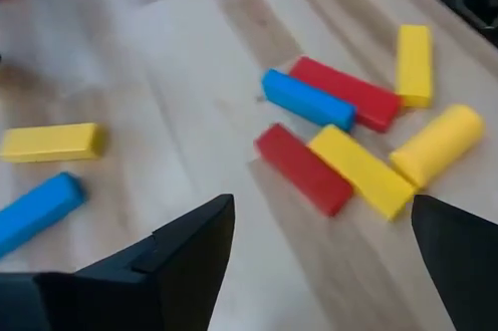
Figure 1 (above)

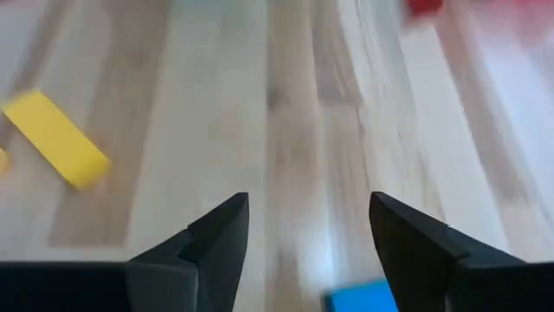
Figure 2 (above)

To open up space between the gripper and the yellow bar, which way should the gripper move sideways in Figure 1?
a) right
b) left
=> b
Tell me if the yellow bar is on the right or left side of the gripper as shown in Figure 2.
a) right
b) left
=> b
